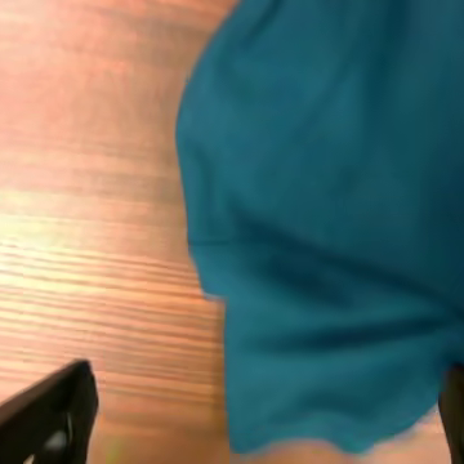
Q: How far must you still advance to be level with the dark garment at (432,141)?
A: About 13.8 centimeters.
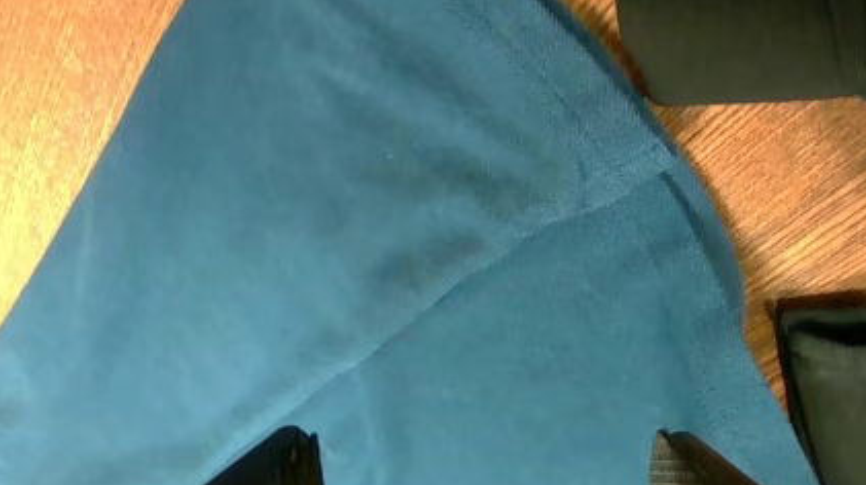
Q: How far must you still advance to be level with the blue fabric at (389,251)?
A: About 17.7 centimeters.
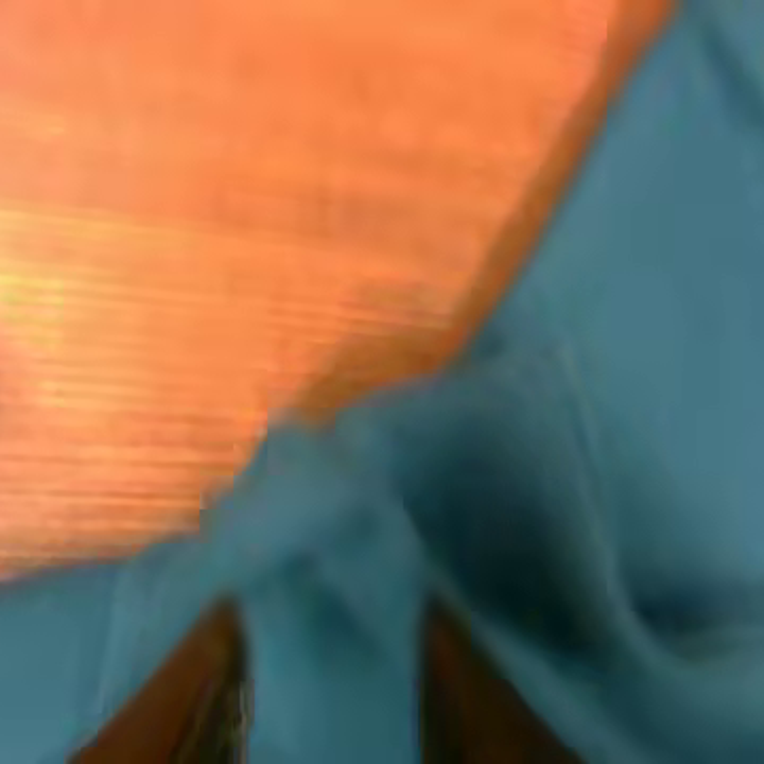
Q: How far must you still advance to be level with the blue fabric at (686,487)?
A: About 7.9 centimeters.
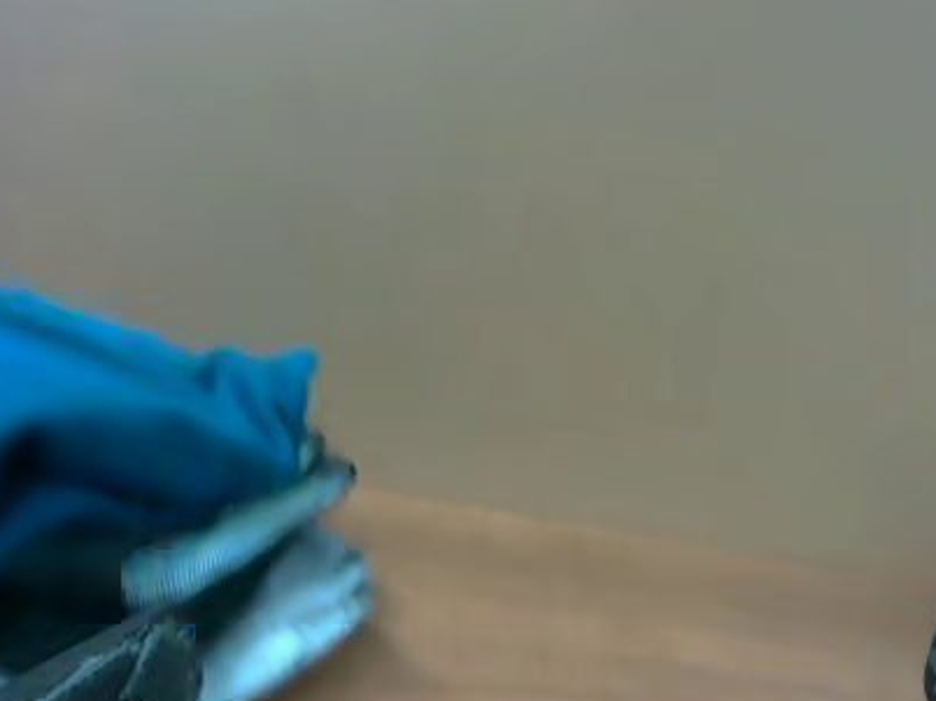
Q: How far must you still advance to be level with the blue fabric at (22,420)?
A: About 13.7 centimeters.
